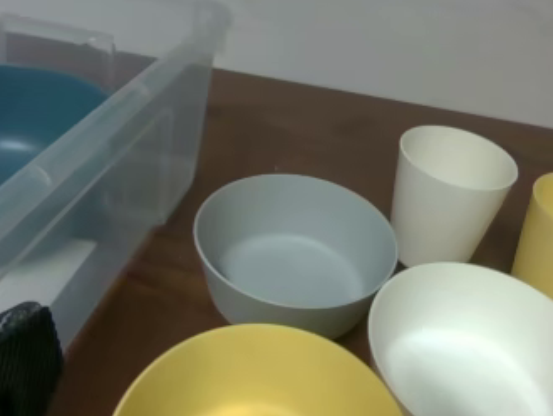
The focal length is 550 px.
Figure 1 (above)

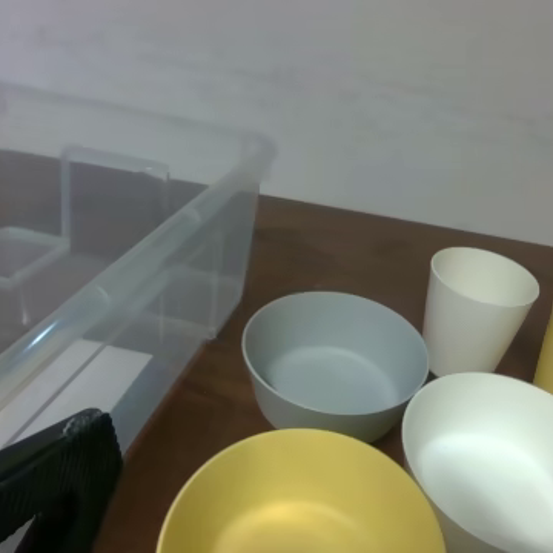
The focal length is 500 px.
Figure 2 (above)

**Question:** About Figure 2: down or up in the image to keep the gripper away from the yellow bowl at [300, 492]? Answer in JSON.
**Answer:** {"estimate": "up"}

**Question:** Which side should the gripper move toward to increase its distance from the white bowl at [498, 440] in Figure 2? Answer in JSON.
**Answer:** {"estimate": "left"}

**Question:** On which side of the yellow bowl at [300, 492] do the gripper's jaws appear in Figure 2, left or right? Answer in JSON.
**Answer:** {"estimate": "right"}

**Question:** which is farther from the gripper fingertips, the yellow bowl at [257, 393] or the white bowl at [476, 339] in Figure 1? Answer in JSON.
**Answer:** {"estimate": "white bowl"}

